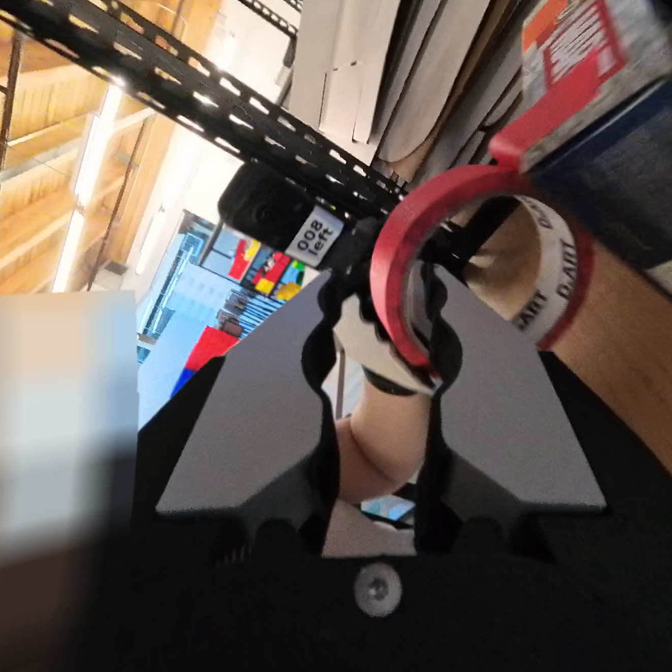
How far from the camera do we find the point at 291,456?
2.91 inches

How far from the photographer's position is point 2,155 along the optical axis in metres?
3.04

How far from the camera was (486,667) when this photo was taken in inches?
1.77

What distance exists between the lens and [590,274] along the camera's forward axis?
16.9cm

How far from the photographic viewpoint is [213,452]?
0.252 feet

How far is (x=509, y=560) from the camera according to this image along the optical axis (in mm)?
53

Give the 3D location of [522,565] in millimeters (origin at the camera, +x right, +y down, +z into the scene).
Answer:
(24, 29, 52)

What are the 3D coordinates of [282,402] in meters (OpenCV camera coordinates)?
(-0.010, 0.013, 0.085)

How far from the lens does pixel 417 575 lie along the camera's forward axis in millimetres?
53

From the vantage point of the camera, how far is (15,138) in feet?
12.69

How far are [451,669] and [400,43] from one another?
537 mm

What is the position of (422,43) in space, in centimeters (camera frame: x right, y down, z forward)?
(9.2, -30.4, 39.1)

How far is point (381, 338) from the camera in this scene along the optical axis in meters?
0.20
